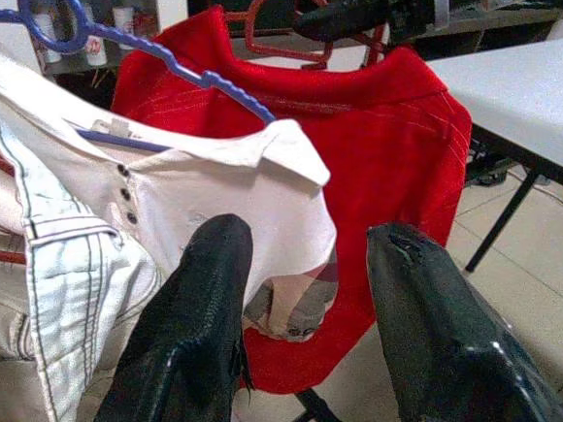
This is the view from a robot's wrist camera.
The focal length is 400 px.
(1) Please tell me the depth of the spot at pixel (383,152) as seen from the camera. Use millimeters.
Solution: Close to 406 millimeters.
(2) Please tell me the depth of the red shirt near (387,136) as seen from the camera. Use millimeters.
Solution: Close to 395 millimeters.
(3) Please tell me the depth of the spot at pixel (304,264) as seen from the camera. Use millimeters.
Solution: Close to 345 millimeters.
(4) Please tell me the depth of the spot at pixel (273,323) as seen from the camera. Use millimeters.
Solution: Close to 400 millimeters.
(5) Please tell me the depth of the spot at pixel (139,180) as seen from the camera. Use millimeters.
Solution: Close to 304 millimeters.
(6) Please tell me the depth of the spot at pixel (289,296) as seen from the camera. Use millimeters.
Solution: Close to 371 millimeters.
